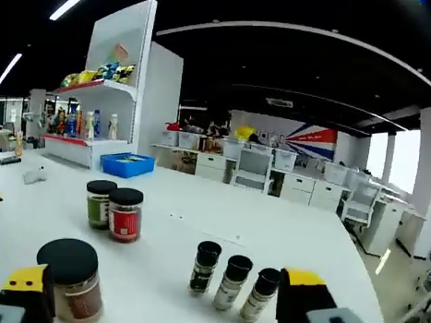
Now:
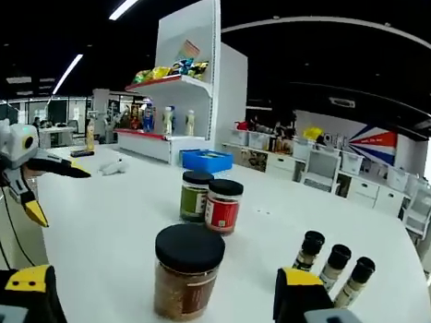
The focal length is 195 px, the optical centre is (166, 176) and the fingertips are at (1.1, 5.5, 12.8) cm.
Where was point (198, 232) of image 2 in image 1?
[78, 246]
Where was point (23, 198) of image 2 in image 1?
out of view
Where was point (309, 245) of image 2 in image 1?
[203, 257]
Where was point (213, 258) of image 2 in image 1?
[85, 270]
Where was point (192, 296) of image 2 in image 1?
[76, 304]
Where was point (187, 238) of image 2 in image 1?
[63, 252]
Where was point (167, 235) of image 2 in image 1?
[45, 251]
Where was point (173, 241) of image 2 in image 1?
[49, 256]
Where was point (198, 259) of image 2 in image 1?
[71, 272]
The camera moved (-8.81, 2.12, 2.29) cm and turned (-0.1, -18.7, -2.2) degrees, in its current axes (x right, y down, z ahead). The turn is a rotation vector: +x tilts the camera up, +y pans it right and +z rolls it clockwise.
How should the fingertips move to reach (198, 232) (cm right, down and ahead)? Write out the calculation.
In image 1: (78, 246)
Lens distortion: too large to triangulate
Depth by eye: about 24.3 cm
Right of the camera: about 4.2 cm
Down from the camera: about 7.3 cm
From the fingertips = (right, down, depth) - fingertips = (4.2, 7.3, 24.3) - (1.1, 5.5, 12.8) = (3.1, 1.8, 11.5) cm
Between the fingers? no
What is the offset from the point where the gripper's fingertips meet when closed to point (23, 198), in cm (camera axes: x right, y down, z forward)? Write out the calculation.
In image 1: out of view, so can't triangulate
Depth by eye: about 23.2 cm
Right of the camera: about -21.2 cm
Down from the camera: about 3.3 cm
From the fingertips = (right, down, depth) - fingertips = (-21.2, 3.3, 23.2) - (1.1, 5.5, 12.8) = (-22.3, -2.2, 10.4) cm
Between the fingers? no
